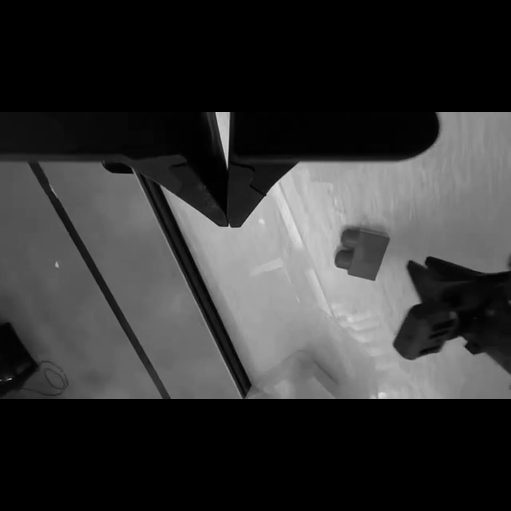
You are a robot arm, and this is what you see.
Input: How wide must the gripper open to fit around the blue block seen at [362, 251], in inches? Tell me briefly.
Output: Around 2.4 inches across.
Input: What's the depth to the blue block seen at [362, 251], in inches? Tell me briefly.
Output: Looks like 13.9 inches.
